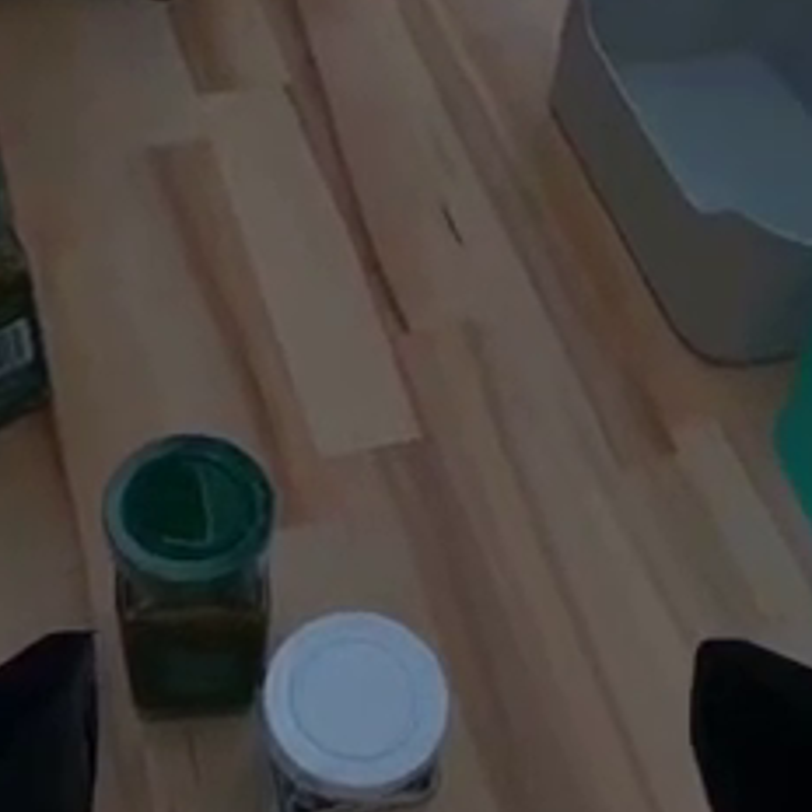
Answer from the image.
### Not the length, the width: how wide is the green-topped jar seen at (x=194, y=495) in cm?
approx. 3.9 cm

### Give the 3D distance separating the white-topped spice jar seen at (x=355, y=705) and the green-topped jar seen at (x=194, y=495). (in cm)
approx. 7.0 cm

